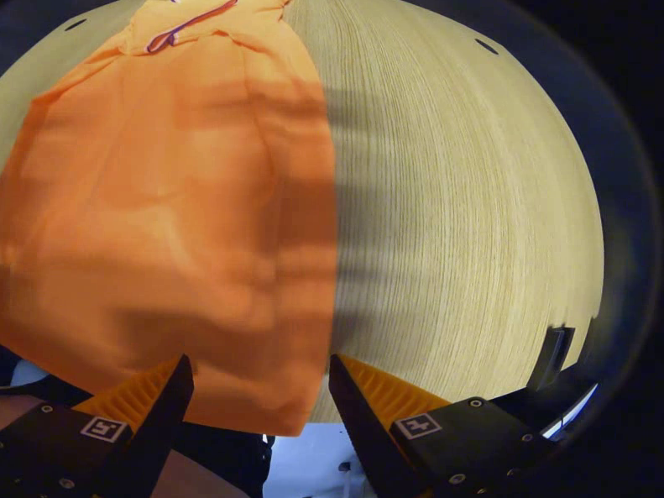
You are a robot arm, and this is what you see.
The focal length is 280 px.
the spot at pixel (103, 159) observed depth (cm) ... 12.4
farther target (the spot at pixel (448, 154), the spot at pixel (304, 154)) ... spot at pixel (448, 154)
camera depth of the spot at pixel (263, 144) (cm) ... 15.0
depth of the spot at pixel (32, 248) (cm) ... 10.1
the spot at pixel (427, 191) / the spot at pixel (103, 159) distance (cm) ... 22.3
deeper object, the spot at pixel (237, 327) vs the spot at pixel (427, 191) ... spot at pixel (427, 191)
